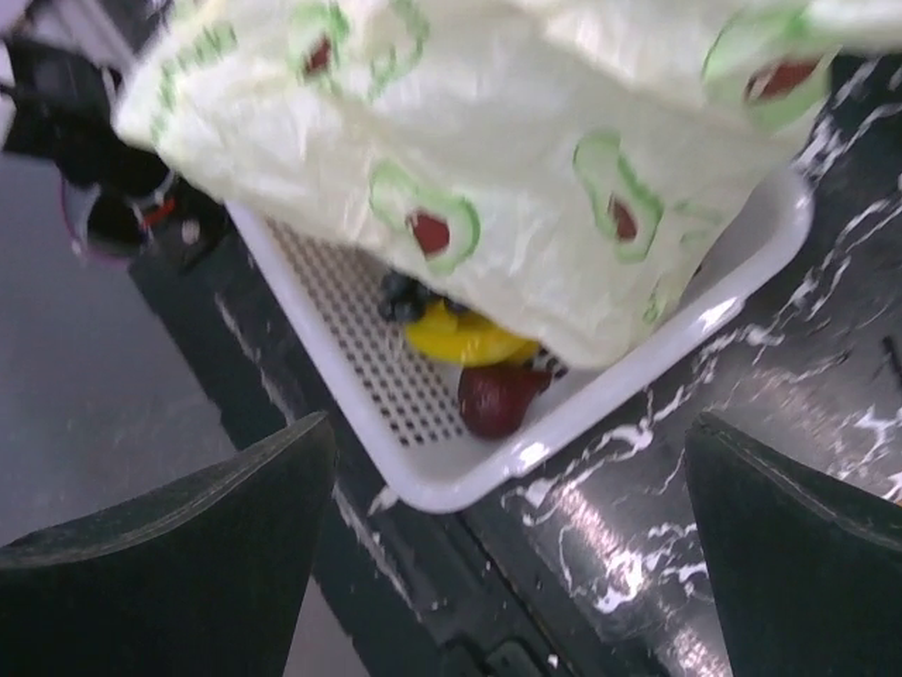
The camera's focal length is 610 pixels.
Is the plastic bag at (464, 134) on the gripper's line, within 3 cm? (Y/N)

Y

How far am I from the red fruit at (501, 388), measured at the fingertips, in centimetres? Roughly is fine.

23 cm

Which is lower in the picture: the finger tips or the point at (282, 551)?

the point at (282, 551)

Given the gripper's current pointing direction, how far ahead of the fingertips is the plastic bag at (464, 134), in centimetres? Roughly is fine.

13 cm

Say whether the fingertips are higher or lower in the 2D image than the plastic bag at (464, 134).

lower

